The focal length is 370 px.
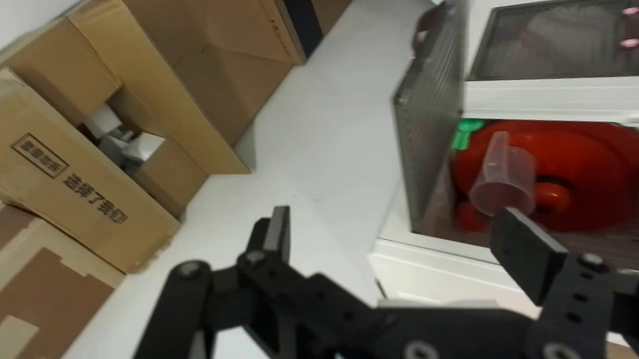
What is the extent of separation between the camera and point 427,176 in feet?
1.288

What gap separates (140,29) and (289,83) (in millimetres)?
645

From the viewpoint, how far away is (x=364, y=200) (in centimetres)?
87.3

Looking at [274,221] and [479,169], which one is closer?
[274,221]

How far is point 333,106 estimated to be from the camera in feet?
3.776

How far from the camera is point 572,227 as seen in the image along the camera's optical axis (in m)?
0.616

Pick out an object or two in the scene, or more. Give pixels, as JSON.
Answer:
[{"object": "clear cup", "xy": [503, 182]}]

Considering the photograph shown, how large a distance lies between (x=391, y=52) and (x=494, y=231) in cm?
118.2

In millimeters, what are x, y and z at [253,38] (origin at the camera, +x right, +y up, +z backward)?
(-233, 491, -1259)

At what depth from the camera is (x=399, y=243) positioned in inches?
16.11

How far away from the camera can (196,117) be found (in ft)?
3.061

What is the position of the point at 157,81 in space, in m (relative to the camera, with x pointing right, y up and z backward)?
(-0.385, 0.235, -0.861)

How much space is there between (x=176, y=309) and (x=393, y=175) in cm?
82.4

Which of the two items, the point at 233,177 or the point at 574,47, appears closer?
the point at 574,47

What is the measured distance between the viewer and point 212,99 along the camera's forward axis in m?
1.134

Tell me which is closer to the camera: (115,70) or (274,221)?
(274,221)

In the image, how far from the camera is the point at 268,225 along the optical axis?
14.1 centimetres

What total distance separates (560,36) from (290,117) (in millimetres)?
791
